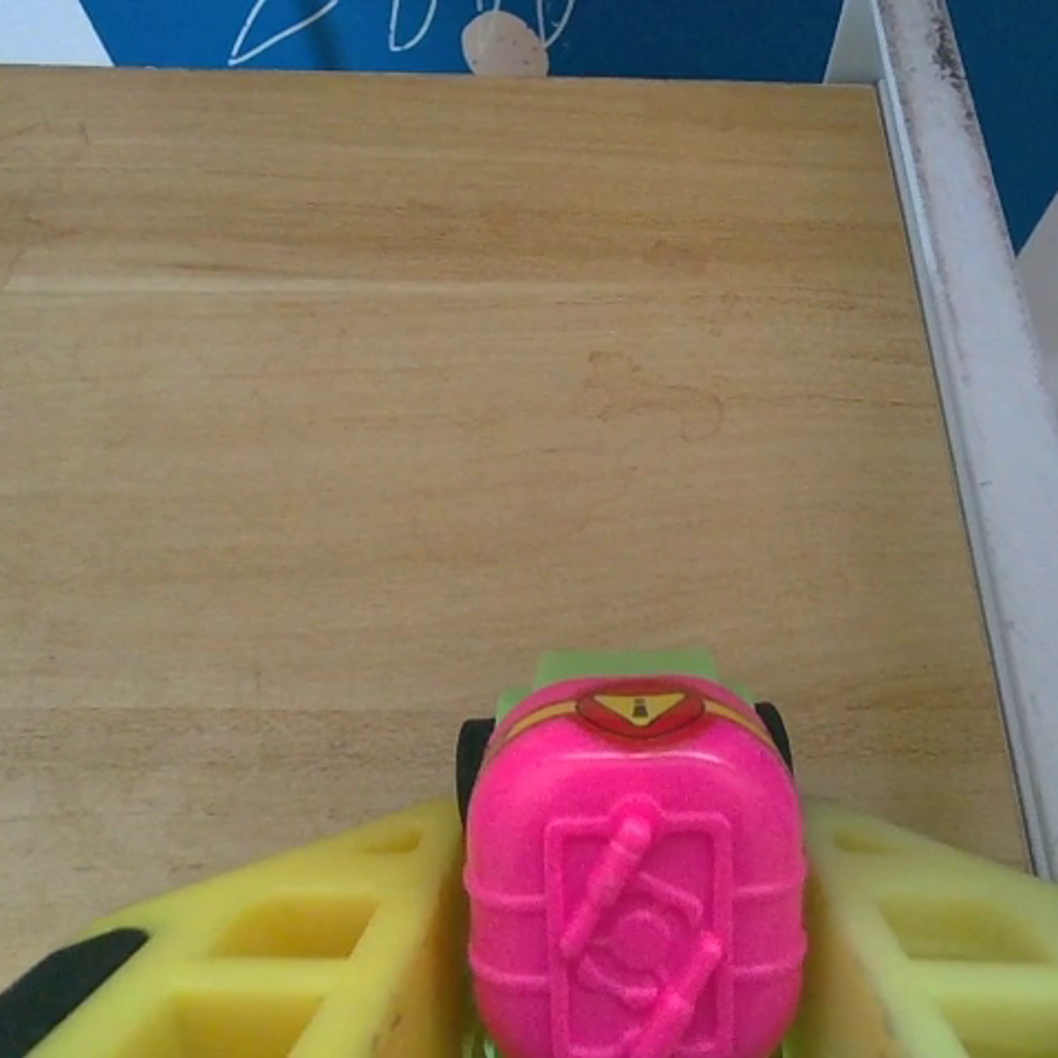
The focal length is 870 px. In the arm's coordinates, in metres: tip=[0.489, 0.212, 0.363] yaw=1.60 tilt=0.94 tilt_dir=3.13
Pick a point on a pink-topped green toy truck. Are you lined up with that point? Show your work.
Pink-topped green toy truck: at (635, 882)
Where the gripper would land if lowered straight down: (629, 838)
Error right in the picture ≈ -0.001 m
Error up in the picture ≈ -0.008 m
Picture right, in the arm's axes = (cos(yaw), sin(yaw)) = (cos(1.60), sin(1.60)) = (-0.029, 1.000)
Picture up, in the arm's axes = (-sin(yaw), cos(yaw)) = (-1.000, -0.029)
Move = error right × picture right + error up × picture up = -0.001 × (-0.029, 1.000) + (-0.008) × (-1.000, -0.029) = (0.008, -0.001) m
New position = tip + move = (0.489, 0.212) + (0.008, -0.001) = (0.497, 0.211) m
Length of the move = √(0.008² + (-0.001)²) = 0.008 m
Lined up (within 0.02 m)? 0.008 < 0.02, so yes
